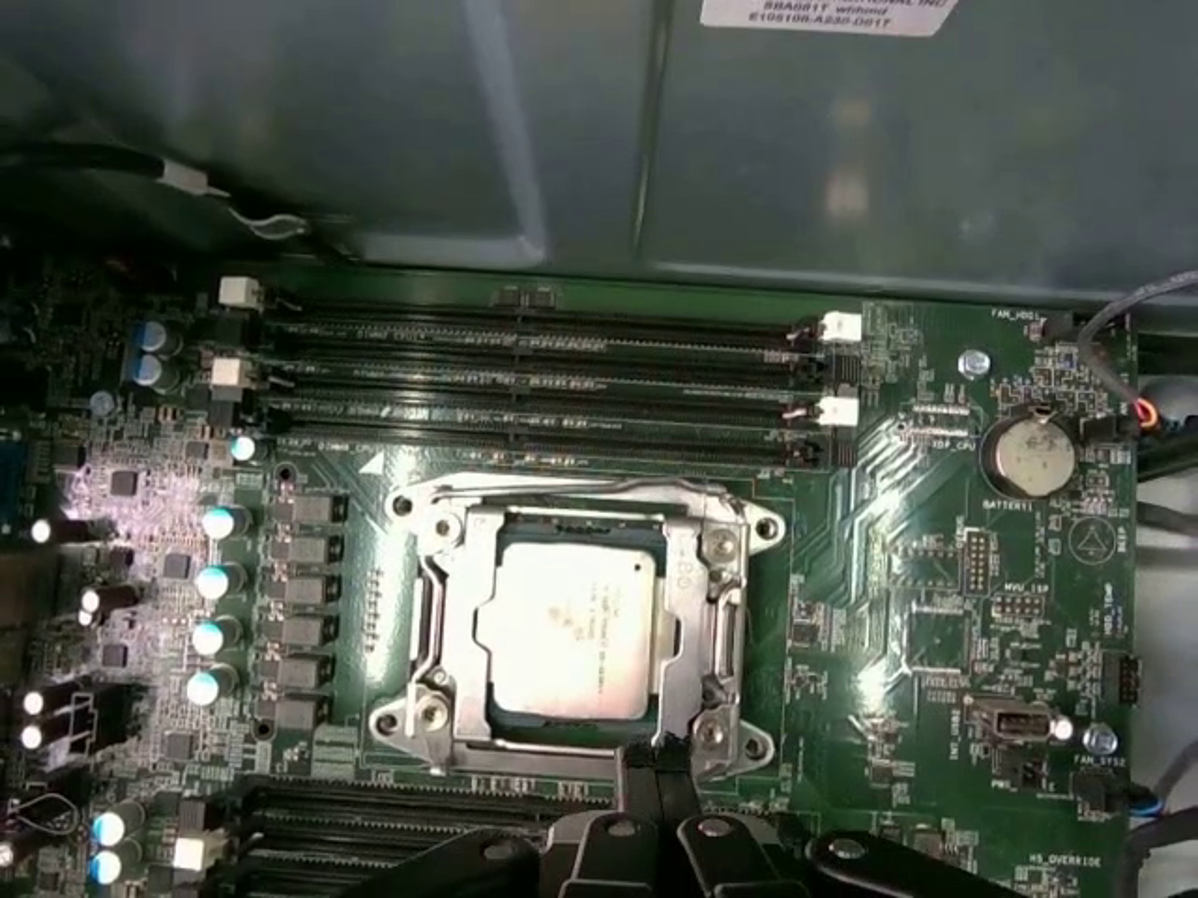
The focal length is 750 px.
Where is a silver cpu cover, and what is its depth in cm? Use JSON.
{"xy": [568, 627], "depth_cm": 18.3}
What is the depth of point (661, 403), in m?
0.191
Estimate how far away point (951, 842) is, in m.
0.186
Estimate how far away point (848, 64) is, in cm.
10.1
